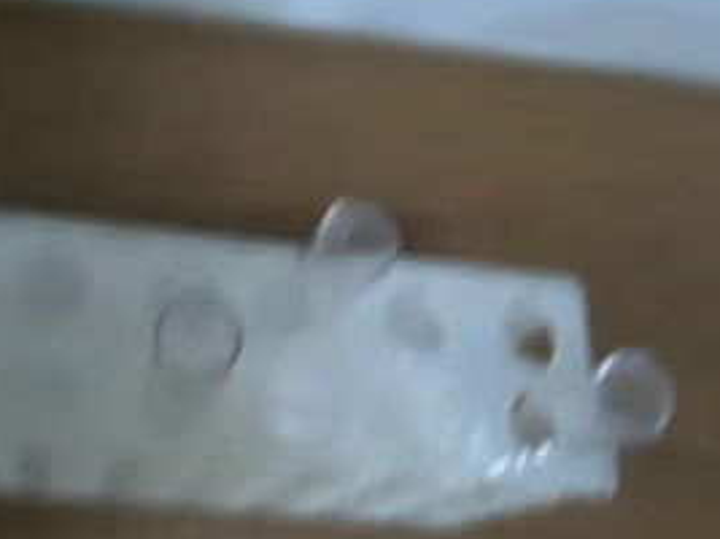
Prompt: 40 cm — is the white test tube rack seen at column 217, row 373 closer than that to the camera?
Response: Yes.

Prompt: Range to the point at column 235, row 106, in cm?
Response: 33.6 cm.

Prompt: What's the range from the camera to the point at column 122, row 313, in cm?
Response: 19.9 cm.

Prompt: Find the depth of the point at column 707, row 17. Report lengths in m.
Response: 0.379 m.

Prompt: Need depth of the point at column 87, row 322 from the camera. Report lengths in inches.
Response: 7.7 in.

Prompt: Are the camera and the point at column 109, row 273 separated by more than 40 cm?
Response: No.

